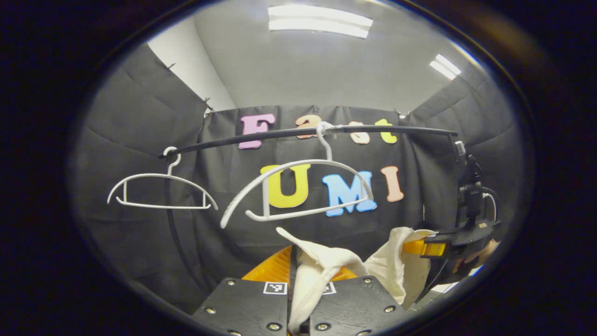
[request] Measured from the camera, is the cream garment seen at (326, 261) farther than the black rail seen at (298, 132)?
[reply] No.
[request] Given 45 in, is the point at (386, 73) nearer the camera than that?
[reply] No.
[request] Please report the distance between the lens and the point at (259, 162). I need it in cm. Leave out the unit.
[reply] 101.1
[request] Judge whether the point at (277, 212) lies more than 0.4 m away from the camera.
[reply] Yes.
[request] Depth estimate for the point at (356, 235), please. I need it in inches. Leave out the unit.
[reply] 32.9
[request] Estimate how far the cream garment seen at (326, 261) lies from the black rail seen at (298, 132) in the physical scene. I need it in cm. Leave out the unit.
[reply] 27.9
